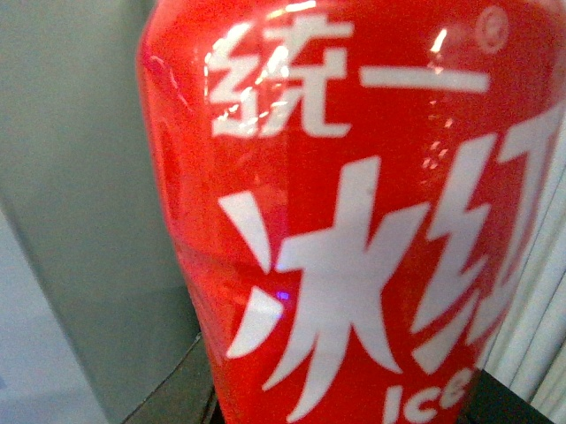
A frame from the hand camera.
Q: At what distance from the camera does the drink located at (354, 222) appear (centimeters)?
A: I'd estimate 6.7 cm.
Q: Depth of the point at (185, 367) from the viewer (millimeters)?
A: Its depth is about 73 mm.
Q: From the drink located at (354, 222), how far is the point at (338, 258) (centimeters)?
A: About 0.8 cm apart.
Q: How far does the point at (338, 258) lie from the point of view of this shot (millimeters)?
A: Looks like 67 mm.
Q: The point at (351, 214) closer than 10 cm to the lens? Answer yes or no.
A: Yes
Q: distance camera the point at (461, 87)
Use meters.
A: 0.069 m.
